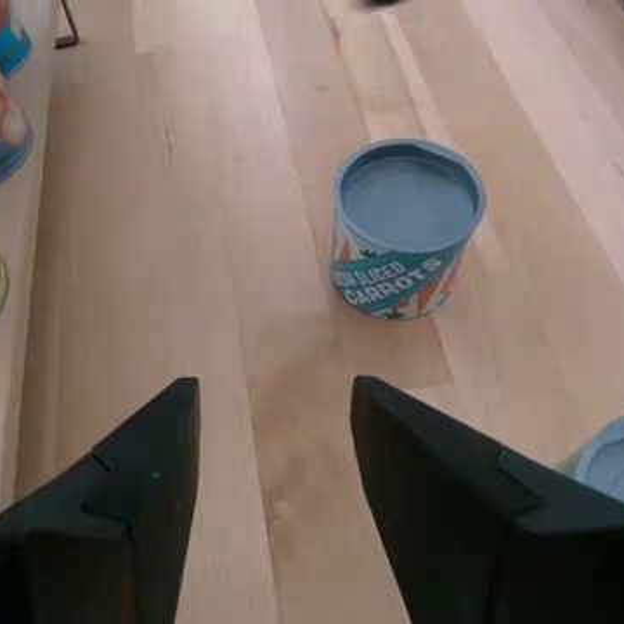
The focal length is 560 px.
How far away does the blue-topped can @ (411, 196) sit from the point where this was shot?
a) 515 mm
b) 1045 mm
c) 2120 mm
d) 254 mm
d) 254 mm

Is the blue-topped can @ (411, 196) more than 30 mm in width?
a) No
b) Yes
b) Yes

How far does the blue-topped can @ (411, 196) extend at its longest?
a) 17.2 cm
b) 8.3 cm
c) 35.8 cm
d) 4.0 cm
b) 8.3 cm

